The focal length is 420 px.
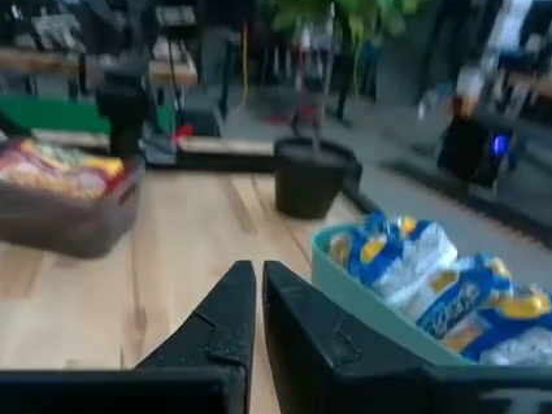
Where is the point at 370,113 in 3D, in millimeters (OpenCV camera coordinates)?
(1014, -1017, 4817)

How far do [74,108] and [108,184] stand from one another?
1132 millimetres

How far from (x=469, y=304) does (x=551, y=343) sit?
5.2 centimetres

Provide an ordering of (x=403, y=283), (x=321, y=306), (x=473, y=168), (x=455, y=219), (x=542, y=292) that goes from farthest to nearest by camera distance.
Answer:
1. (x=473, y=168)
2. (x=455, y=219)
3. (x=403, y=283)
4. (x=542, y=292)
5. (x=321, y=306)

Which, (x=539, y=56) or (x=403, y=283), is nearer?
(x=403, y=283)

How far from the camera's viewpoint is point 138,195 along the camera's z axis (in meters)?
0.52

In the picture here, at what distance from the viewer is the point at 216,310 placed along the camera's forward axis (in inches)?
3.00

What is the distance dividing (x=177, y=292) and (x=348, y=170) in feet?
0.94

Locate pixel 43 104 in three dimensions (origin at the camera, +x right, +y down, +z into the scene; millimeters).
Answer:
(-783, -347, 1363)

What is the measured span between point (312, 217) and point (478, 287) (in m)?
0.30

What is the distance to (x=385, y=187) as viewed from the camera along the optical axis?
2.95m

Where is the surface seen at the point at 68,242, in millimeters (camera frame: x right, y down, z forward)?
(-223, 38, 437)

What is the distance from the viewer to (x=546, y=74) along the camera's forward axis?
301.3cm

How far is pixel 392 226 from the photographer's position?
406 millimetres

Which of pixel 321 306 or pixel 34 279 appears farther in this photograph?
pixel 34 279

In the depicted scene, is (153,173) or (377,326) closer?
(377,326)

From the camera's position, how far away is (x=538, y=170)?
3.10 meters

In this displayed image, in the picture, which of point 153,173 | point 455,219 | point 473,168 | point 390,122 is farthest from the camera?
point 390,122

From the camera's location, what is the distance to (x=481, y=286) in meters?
0.32

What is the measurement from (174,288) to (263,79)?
434.7 centimetres

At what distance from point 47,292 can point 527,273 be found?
2.36 metres

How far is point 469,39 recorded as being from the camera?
4.89 meters

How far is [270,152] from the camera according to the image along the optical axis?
0.80 m
